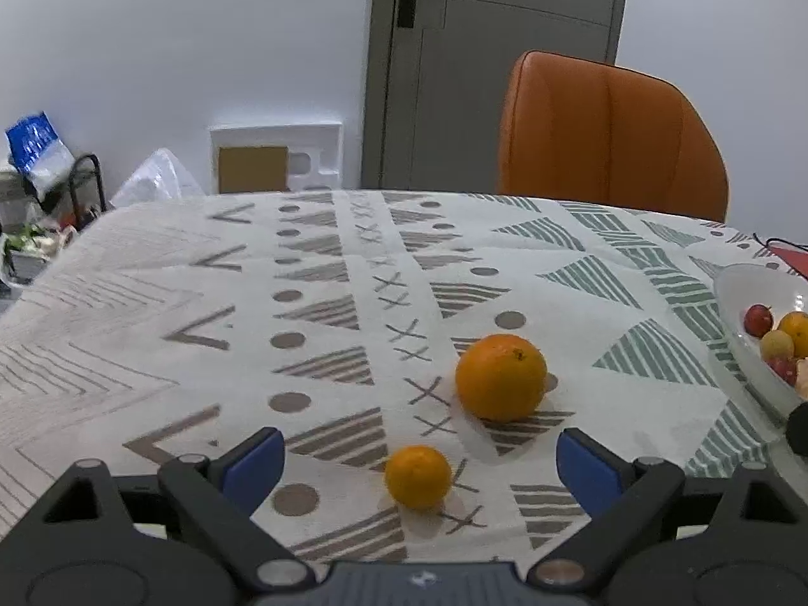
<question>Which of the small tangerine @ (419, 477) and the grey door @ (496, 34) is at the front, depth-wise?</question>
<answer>The small tangerine</answer>
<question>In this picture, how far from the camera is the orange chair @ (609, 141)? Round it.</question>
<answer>28 inches</answer>
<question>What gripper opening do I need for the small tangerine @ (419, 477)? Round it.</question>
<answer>1 inch</answer>
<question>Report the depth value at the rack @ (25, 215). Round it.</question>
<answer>50 inches</answer>
